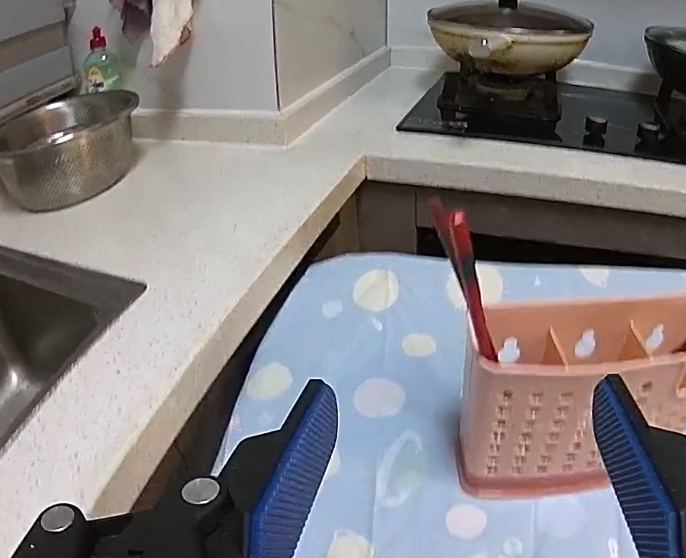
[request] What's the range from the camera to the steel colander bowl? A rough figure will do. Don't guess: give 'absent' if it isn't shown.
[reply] From the viewpoint of this photo, the steel colander bowl is 65 centimeters away.
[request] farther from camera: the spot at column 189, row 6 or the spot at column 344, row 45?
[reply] Comparing the spot at column 189, row 6 with the spot at column 344, row 45, the object at greater depth is the spot at column 344, row 45.
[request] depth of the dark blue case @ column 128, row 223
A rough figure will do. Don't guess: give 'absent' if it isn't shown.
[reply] absent
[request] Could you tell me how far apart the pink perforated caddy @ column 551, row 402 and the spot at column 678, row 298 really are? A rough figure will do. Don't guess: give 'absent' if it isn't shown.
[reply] The distance separating the pink perforated caddy @ column 551, row 402 and the spot at column 678, row 298 is roughly 13 centimeters.
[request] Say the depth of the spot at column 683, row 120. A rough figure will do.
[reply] The image puts the spot at column 683, row 120 at a depth of 82 centimeters.
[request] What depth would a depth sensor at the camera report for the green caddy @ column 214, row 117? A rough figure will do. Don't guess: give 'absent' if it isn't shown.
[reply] absent
